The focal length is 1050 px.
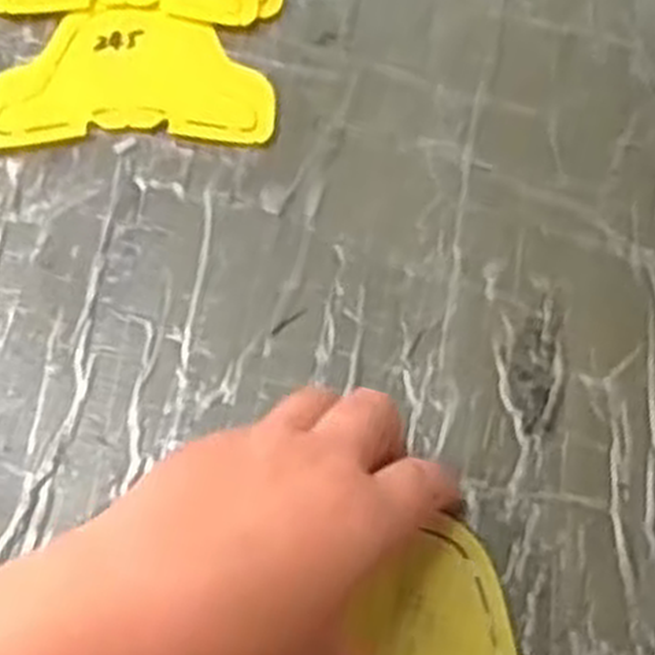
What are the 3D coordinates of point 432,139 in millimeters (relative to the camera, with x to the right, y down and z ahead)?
(48, -86, 472)

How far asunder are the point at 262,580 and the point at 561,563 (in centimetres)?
14.4

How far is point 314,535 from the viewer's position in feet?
1.051

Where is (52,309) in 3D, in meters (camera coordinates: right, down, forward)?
(-0.114, -0.008, 0.443)

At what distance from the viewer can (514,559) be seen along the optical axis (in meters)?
0.402

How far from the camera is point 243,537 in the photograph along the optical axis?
0.313 metres

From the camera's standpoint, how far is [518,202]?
460 millimetres

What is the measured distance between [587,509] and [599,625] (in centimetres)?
4.4

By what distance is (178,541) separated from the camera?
1.007 ft

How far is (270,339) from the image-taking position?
1.437 feet

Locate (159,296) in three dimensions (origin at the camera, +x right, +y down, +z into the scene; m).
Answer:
(-0.070, -0.013, 0.445)

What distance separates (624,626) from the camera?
0.394 metres

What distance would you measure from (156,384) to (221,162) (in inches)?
4.20

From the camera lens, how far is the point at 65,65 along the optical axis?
0.485m

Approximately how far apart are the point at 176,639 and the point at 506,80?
0.303 m

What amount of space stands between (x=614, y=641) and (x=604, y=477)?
0.205 feet

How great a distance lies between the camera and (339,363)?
1.425 feet

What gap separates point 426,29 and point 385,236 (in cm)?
11.2
